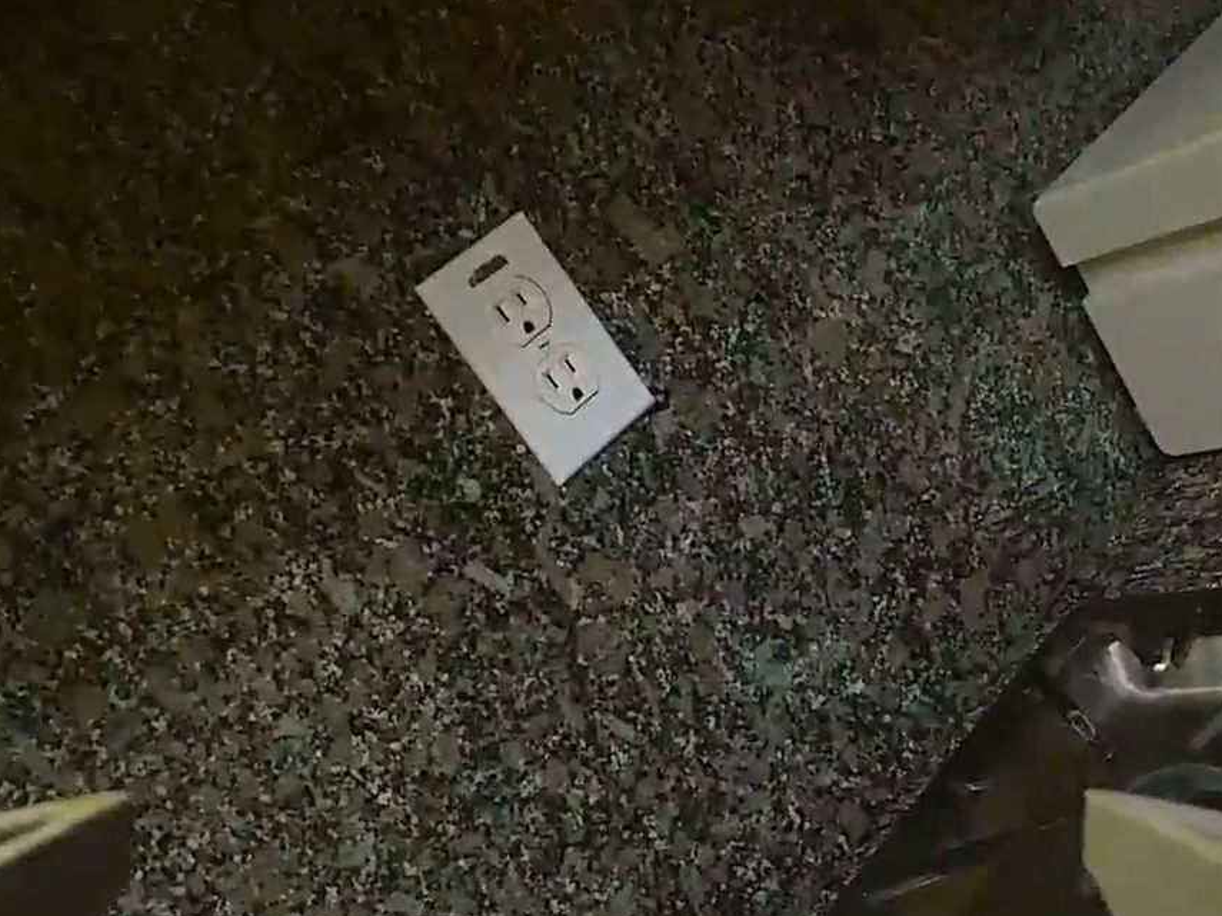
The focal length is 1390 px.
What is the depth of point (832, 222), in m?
0.75
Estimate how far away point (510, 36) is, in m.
0.67
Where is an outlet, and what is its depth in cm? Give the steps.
Pixel: (512, 312)
Endpoints: (467, 248), (607, 444)
Size in the image = √((607 − 467)² + (444 − 248)²) = 241 px
True size ≈ 11.3 cm
Depth = focal length × true size / size in the image = 1390 × 11.3 / 241 = 65.2 cm
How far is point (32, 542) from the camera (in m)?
0.53
